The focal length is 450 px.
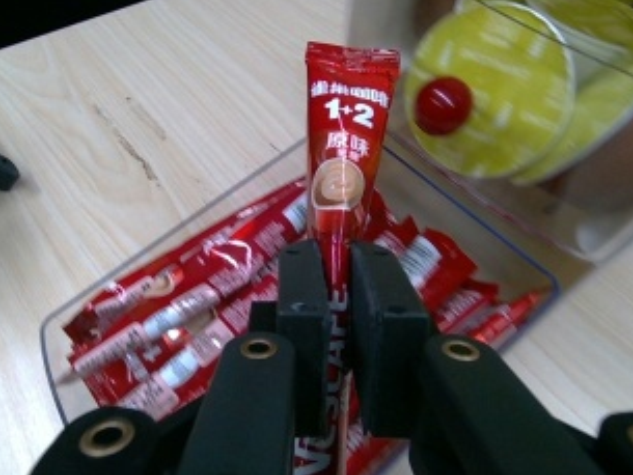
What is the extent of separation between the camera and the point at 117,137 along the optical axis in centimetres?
31.0

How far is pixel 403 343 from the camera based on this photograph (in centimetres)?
7.3

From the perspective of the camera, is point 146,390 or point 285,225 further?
point 285,225

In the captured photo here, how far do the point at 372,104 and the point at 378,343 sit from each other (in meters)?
0.060

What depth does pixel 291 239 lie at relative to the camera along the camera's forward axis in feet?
0.627

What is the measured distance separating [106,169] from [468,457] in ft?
0.971

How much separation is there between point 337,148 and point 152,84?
0.292m

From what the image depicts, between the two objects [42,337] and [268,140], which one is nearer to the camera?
[42,337]

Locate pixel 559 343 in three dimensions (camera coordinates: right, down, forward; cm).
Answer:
(13.0, 5.7, 25.0)

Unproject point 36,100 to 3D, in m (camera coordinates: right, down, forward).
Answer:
(-0.211, -0.103, 0.326)

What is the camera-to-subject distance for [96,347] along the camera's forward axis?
0.498 feet

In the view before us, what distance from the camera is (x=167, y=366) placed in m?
0.164

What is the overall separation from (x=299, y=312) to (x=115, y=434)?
3.2 centimetres

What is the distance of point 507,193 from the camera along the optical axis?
17.4 cm

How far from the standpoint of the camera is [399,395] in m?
0.075

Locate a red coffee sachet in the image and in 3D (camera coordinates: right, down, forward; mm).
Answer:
(345, 150), at (7, -20, 105)

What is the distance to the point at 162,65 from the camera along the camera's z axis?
0.360 m

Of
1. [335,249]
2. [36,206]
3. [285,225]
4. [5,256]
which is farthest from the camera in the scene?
[36,206]
